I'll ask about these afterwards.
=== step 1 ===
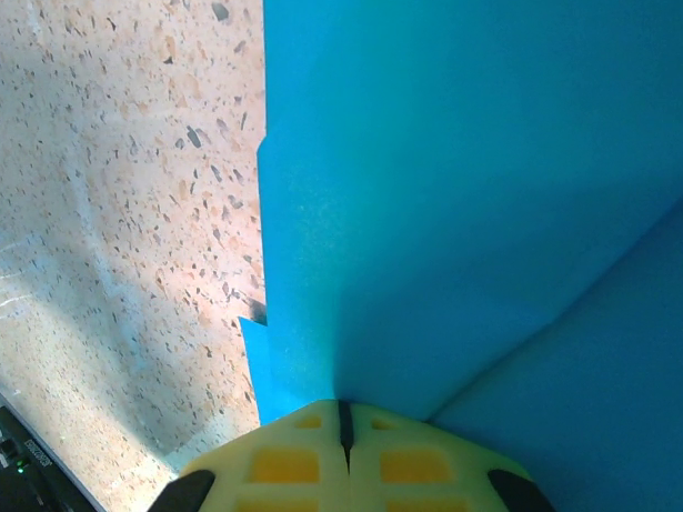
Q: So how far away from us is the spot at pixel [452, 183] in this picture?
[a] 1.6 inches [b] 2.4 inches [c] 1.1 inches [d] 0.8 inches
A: b
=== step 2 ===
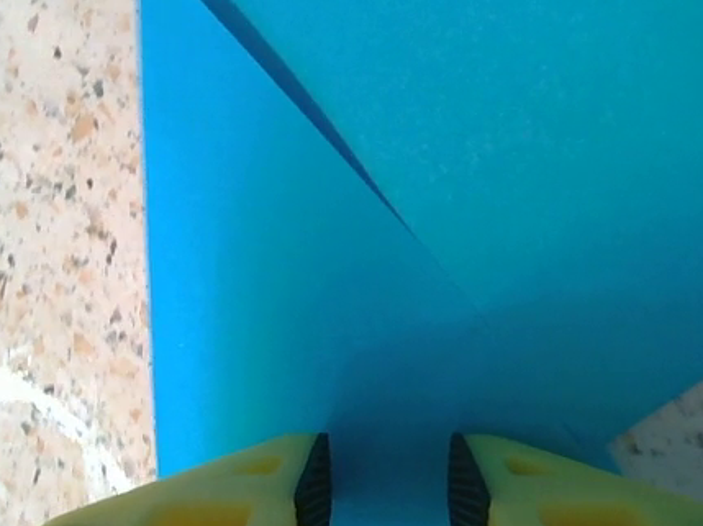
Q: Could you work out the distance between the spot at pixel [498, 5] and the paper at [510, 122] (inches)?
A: 0.6 inches
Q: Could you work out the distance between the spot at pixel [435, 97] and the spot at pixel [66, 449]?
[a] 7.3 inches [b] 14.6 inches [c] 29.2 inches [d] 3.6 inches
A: d
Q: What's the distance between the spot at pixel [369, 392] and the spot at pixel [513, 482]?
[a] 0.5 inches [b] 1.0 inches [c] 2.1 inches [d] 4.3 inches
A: b
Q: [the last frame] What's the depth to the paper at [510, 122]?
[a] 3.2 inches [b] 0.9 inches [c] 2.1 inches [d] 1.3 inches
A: a
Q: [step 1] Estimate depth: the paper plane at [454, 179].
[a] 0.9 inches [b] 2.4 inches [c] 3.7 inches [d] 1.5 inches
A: b
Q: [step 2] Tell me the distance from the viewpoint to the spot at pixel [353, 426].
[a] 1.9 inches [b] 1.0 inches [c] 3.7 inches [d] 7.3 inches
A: c
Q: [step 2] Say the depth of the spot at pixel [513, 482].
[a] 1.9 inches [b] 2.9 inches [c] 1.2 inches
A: b
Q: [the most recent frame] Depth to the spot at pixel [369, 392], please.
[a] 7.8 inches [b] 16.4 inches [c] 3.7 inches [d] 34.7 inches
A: c
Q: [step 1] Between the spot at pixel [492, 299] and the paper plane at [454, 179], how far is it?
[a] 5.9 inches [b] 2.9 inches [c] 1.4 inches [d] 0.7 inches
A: d
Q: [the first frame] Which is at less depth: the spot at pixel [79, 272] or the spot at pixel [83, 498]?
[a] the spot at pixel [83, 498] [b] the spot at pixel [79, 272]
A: b
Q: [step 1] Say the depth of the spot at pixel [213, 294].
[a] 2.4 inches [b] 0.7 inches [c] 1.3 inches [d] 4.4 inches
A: d
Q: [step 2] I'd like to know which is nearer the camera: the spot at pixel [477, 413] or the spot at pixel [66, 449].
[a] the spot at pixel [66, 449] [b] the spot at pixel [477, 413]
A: b
